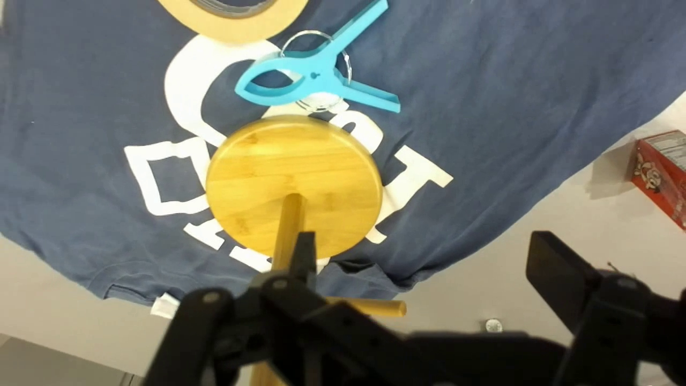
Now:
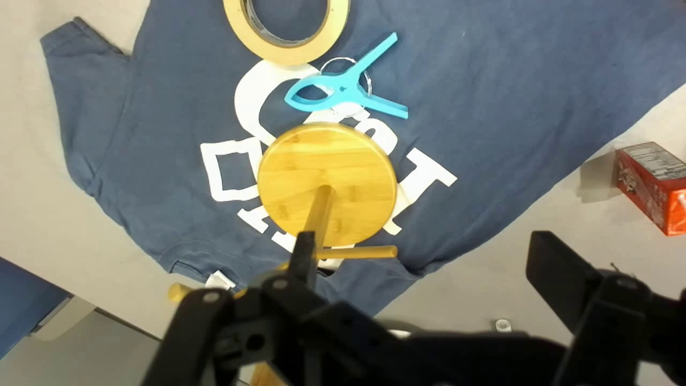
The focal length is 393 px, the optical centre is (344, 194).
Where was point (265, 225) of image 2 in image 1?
[220, 240]
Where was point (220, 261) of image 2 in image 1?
[166, 283]
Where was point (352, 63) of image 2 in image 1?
[326, 39]
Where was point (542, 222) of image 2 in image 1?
[545, 221]
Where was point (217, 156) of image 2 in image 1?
[150, 162]
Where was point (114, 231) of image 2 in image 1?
[22, 255]
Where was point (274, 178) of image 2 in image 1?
[227, 187]
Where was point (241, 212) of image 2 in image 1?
[188, 227]
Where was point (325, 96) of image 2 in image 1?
[289, 83]
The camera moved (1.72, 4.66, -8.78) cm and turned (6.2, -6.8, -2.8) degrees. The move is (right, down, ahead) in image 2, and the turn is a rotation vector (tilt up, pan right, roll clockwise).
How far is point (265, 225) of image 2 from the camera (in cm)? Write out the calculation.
Match in image 1: (220, 240)
Lens distortion: small
Without the rotation = (220, 240) rotated by (-6.2, 6.8, 2.8) degrees = (265, 277)
Parallax in y = 277 - 225 = 52 px
Pixels from centre = 277 - 194 = 83 px
Depth = (focal length · move down - pixels from centre · move ahead) / parallax = (393 · 4.66 - 83 · (-8.78)) / 52 = (1831.38 - (-728.74)) / 52 = 2560.12 / 52 = 49.2 cm
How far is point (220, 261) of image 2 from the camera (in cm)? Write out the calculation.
Match in image 1: (166, 283)
Lens distortion: small
Without the rotation = (166, 283) rotated by (-6.2, 6.8, 2.8) degrees = (210, 316)
Parallax in y = 316 - 261 = 55 px
Pixels from centre = 316 - 194 = 122 px
Depth = (focal length · move down - pixels from centre · move ahead) / parallax = (393 · 4.66 - 122 · (-8.78)) / 55 = (1831.38 - (-1071.16)) / 55 = 2902.54 / 55 = 52.8 cm
